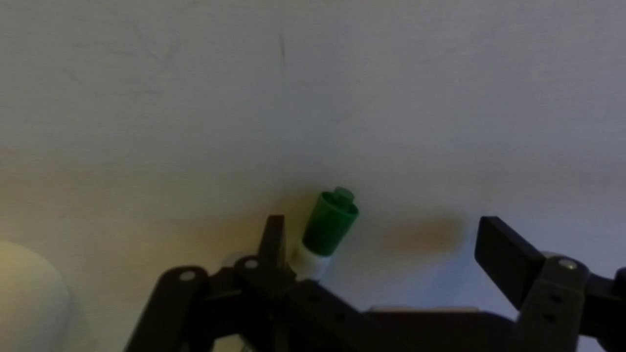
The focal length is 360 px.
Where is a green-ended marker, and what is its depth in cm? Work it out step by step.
Location: (335, 210)
Edges: (307, 224), (339, 243)
Size in the image = √((339 - 307)² + (243 - 224)²) = 37 px
Real size ≈ 1.6 cm
Distance from the camera = focal length · real size / size in the image = 360 · 1.6 / 37 = 15.6 cm
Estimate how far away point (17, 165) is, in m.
0.158
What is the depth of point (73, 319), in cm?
18.9
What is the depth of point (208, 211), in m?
0.165
